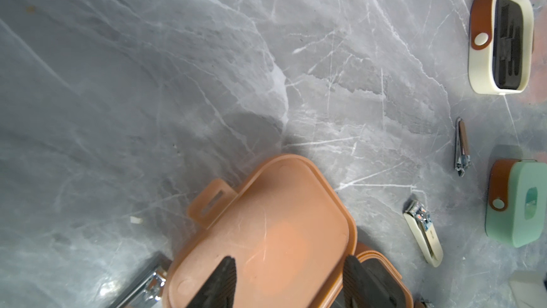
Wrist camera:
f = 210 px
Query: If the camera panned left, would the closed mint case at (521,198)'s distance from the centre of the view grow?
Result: Yes.
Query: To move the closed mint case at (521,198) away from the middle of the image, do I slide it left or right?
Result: Right.
